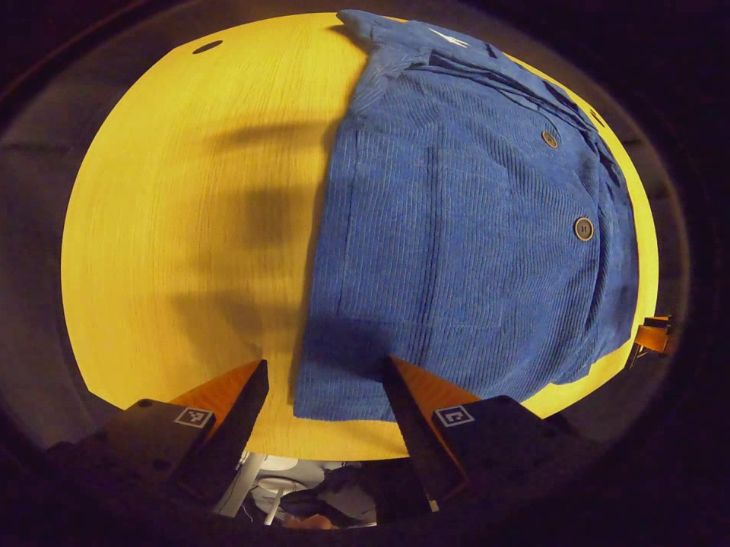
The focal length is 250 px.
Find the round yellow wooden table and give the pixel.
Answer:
(179,228)

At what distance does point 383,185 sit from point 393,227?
32 mm

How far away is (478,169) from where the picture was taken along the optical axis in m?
0.152

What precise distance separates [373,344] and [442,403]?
7.1cm

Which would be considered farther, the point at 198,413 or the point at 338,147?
the point at 338,147

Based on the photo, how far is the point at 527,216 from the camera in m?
0.158

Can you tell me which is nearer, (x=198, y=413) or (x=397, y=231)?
(x=198, y=413)

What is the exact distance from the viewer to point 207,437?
0.052 meters

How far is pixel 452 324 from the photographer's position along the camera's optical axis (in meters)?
0.156

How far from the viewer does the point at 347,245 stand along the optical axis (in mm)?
151

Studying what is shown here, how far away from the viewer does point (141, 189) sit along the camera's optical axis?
14.0cm

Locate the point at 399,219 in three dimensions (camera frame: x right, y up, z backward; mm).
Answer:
(23, 38, -151)

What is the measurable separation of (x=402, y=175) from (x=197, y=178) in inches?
6.15

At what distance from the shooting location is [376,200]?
15.0 cm

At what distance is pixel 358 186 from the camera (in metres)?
0.148

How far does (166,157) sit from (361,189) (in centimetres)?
18.3

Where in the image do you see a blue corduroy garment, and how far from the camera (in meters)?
[460,243], 0.155 meters

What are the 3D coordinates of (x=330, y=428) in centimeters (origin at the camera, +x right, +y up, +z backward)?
(-2.3, -14.9, -16.5)
